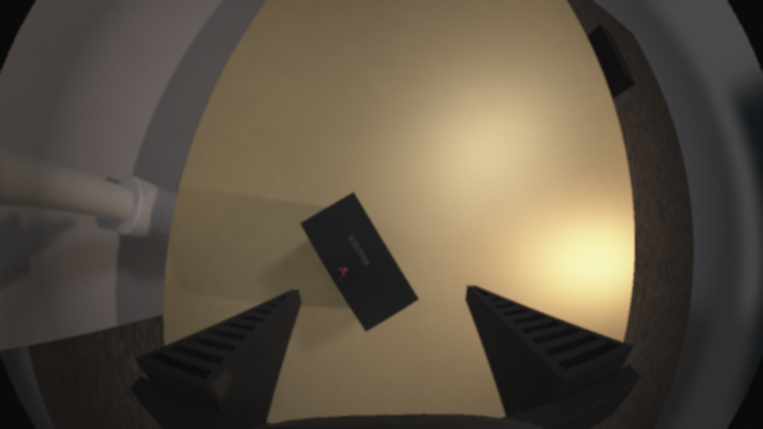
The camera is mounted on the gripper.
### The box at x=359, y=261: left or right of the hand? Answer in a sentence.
The side of the gripper that the box at x=359, y=261 is on is the left.

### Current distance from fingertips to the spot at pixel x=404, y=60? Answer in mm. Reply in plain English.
Straight-line range from the fingertips to the spot at pixel x=404, y=60: 351 mm.

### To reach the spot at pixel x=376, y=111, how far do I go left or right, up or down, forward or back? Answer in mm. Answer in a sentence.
To bring the fingertips to the spot at pixel x=376, y=111, the gripper must move 6 mm left, 110 mm up and 246 mm forward.

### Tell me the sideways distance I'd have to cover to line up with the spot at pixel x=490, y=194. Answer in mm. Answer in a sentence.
The lateral move that lines the hand up with the spot at pixel x=490, y=194 is 141 mm right.

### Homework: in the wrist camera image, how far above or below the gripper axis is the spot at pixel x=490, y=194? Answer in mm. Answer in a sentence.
Measured in the wrist cam image, the spot at pixel x=490, y=194's vertical distance from the end effector's aim line is 6 mm up.

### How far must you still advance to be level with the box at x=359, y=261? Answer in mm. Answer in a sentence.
Moving straight along its axis, the tool tip reaches the level of the box at x=359, y=261 after 90 mm.

